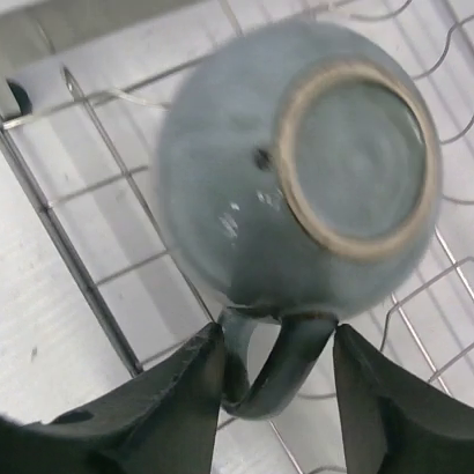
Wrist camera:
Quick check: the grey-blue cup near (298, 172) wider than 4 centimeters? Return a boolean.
True
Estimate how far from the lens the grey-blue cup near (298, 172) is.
11.8 centimeters.
